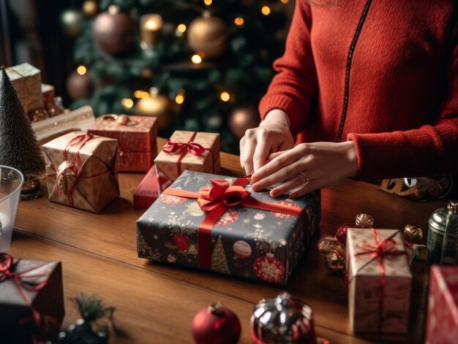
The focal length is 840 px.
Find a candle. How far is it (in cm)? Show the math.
Position in the image: (150, 28)
Endpoints: (148, 44), (152, 14)
Span in the image = sqrt((152 - 148)**2 + (44 - 14)**2) = 30 px
True span ~ 7.0 cm
Depth = focal length * true span / span in the image = 840 * 7.0 / 30 = 196.0 cm
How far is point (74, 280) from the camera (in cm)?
103.3
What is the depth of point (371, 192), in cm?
119.4
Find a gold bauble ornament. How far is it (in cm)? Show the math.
Position in the image: (208, 36)
Endpoints: (202, 14), (214, 57)
Span in the image = sqrt((214 - 202)**2 + (57 - 14)**2) = 45 px
True span ~ 10.1 cm
Depth = focal length * true span / span in the image = 840 * 10.1 / 45 = 188.5 cm
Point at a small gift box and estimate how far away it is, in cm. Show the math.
Position in the image: (227, 228)
Endpoints: (137, 222), (312, 234)
Span in the image = sqrt((312 - 137)**2 + (234 - 222)**2) = 175 px
True span ~ 22.1 cm
Depth = focal length * true span / span in the image = 840 * 22.1 / 175 = 106.1 cm
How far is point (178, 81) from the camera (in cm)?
198.9
